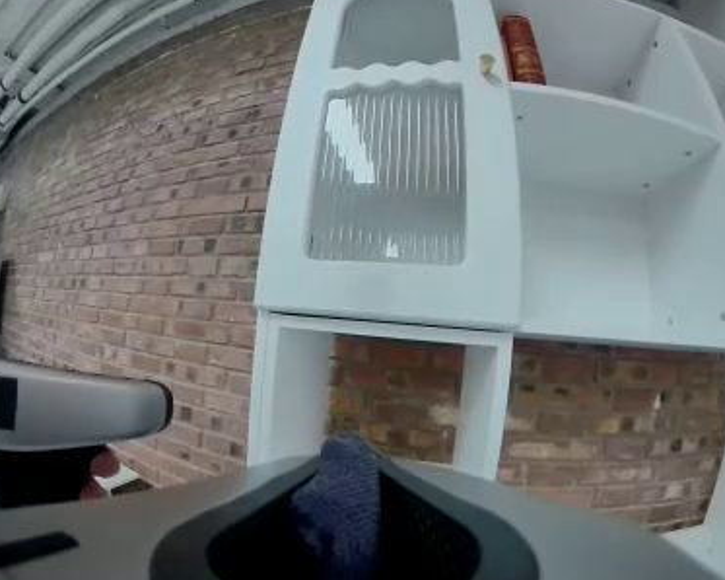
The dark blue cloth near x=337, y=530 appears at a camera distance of 6.2 cm.
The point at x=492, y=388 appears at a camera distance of 29.3 cm.
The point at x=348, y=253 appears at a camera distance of 32.8 cm.
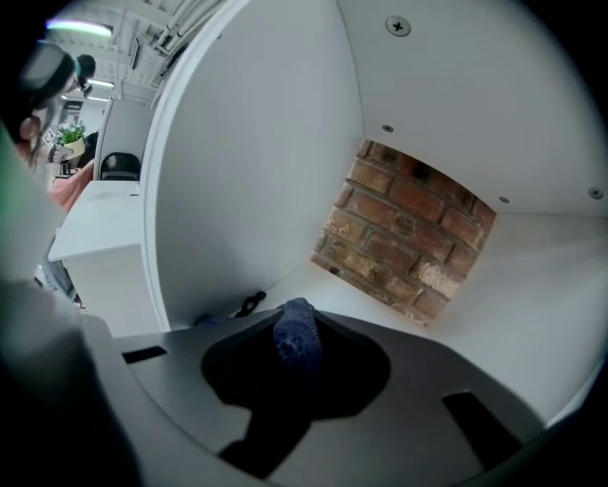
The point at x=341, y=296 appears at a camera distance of 19.5 cm.
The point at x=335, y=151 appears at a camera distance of 13.2 cm.
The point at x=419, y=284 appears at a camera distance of 25.2 cm.
